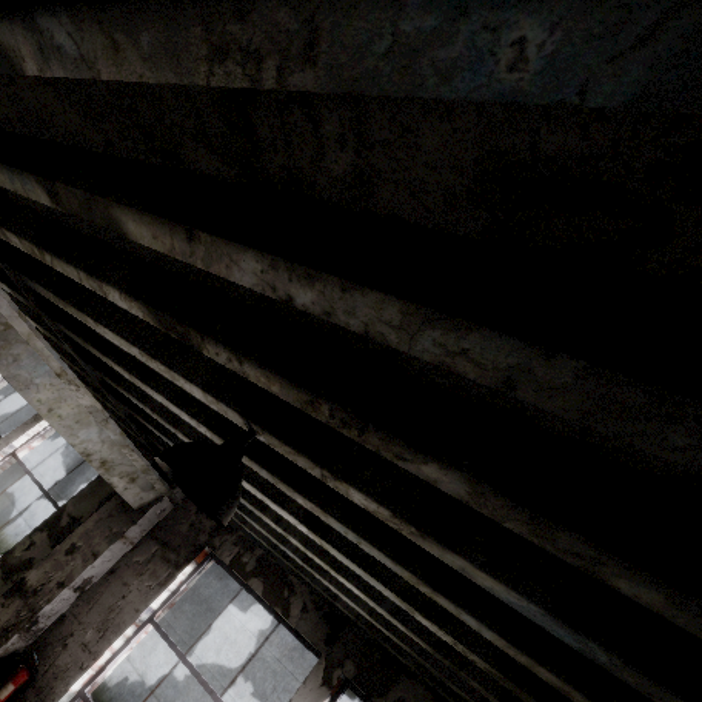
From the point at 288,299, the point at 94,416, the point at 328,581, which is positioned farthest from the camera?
the point at 94,416

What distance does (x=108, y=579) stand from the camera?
5.31m

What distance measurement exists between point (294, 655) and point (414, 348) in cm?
1520

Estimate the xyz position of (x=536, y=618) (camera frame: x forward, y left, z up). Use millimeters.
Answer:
(1530, -584, -838)

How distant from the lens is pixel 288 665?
13.5 metres

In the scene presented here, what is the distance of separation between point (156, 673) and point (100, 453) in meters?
12.5

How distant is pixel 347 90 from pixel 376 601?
3.05 metres

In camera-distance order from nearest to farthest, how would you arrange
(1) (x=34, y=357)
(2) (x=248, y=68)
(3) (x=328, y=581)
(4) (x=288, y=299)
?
(2) (x=248, y=68)
(4) (x=288, y=299)
(3) (x=328, y=581)
(1) (x=34, y=357)

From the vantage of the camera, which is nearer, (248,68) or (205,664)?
(248,68)

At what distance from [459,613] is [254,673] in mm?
14119

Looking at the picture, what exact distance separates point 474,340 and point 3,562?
6.82 metres

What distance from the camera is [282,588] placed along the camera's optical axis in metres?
4.85

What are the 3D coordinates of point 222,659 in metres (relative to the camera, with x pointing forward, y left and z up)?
(13.93, 3.56, -8.61)

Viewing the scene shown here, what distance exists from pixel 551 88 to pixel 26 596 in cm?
637

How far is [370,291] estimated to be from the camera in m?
1.01

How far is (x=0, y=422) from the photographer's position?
23351mm

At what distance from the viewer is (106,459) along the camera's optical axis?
16.5 feet

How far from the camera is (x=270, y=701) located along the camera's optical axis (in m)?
13.0

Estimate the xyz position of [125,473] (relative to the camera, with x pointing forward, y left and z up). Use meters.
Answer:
(5.23, 2.34, -1.28)

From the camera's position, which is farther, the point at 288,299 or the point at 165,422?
the point at 165,422

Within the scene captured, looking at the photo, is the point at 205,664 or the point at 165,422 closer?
the point at 165,422

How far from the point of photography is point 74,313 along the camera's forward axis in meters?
3.41

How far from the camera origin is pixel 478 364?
925 mm
